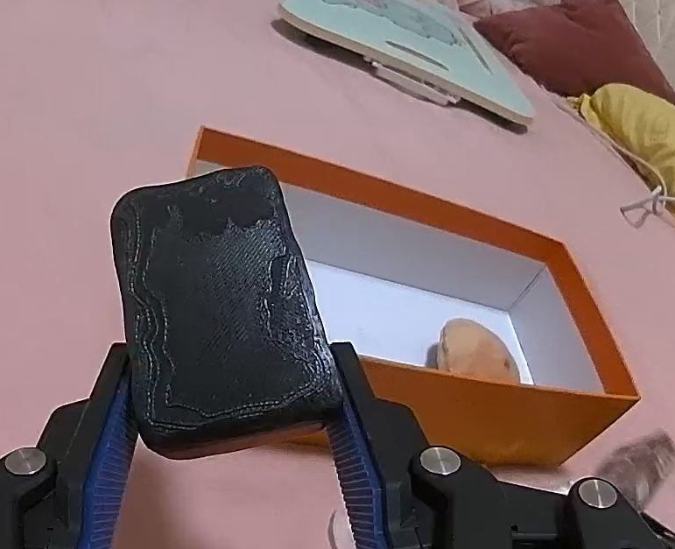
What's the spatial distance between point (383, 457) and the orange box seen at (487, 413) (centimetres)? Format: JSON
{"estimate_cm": 15.9}
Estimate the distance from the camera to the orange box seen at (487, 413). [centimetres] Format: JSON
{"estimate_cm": 22.9}
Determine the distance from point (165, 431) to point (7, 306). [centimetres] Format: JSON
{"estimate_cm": 16.4}
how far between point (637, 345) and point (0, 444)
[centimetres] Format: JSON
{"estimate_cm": 46.4}
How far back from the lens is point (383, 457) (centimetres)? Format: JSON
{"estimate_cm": 8.5}
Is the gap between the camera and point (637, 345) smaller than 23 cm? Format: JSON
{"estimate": false}
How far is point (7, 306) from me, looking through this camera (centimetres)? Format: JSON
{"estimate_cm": 21.1}
